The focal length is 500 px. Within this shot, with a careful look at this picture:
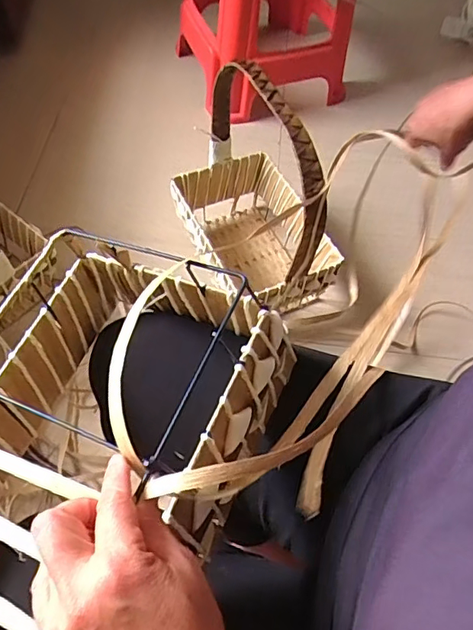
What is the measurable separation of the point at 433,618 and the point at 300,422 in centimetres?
23.1

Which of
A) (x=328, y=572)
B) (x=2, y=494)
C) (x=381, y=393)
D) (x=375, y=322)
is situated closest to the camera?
(x=328, y=572)

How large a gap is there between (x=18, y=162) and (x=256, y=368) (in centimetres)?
159.6

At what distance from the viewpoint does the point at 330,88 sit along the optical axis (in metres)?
1.50

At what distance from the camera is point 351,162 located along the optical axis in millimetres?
1204

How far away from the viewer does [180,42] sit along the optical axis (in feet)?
4.91

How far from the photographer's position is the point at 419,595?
0.23 meters

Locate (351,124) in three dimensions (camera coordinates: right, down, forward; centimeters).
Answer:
(39.1, -64.8, 169.8)

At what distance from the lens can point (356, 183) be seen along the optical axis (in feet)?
4.26

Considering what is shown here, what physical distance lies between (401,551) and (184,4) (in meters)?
1.58

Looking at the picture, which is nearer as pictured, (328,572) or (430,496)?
(430,496)

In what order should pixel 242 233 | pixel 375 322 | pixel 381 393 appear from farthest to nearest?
1. pixel 242 233
2. pixel 375 322
3. pixel 381 393

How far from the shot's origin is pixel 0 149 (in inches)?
66.01

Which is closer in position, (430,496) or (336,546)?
(430,496)

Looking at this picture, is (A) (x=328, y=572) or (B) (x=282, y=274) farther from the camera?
(B) (x=282, y=274)

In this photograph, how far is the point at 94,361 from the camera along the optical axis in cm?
55.1

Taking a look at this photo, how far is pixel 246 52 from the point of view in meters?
1.26

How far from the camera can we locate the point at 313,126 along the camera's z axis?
5.246ft

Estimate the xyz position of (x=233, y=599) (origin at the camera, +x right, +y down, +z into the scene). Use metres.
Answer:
(-0.002, 0.240, 0.421)

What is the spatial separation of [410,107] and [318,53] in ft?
1.69

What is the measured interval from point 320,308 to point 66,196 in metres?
1.07

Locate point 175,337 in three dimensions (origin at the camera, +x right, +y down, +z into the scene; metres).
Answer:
(-0.064, 0.024, 0.523)

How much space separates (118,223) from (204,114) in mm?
463
